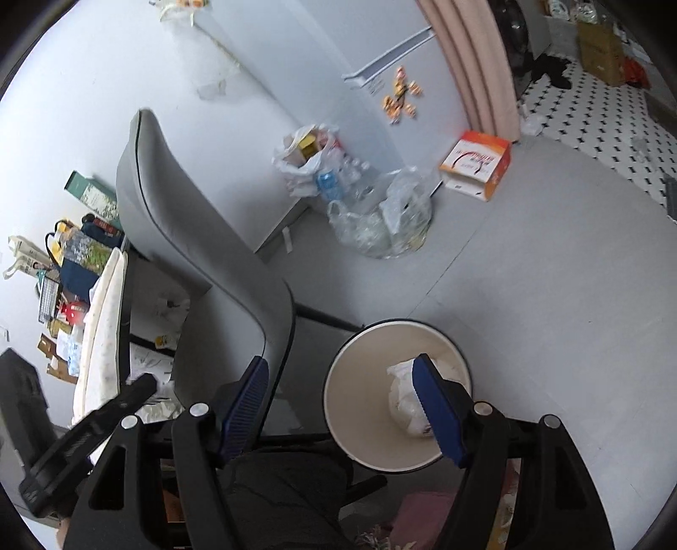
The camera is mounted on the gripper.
Operator: Could you tell me how far apart the white wastebasket at (360,406) and the grey chair at (203,254) really are? In centimeters, please. A rough figure will do.
Robot: From the white wastebasket at (360,406) to the grey chair at (203,254) it is 40 centimeters.
Operator: Where along the depth axis is the white wastebasket at (360,406), counting from the camera? In centimeters, please. A rough figure will do.
Robot: The distance from the camera to the white wastebasket at (360,406) is 48 centimeters.
Operator: Would you say the grey chair at (203,254) sits under 70 centimeters away from the camera? (Y/N)
Robot: Y
Operator: Is point (442,238) or point (524,339) the nearer one?
Robot: Depth-wise, of point (442,238) and point (524,339), the nearer is point (524,339).
Operator: Where along the depth axis is point (397,110), counting from the camera? In centimeters, please. A rough figure will do.
Robot: Point (397,110) appears at a camera distance of 63 centimeters.
Operator: Depth reading at point (161,276)? In centimeters, please. A rough figure will do.
Robot: As far as I can tell, point (161,276) is 108 centimeters from the camera.
Operator: How far is point (301,326) from me, looking through this camera? In centimeters, please. A rough figure will do.
Robot: Measured from the camera, point (301,326) is 105 centimeters away.
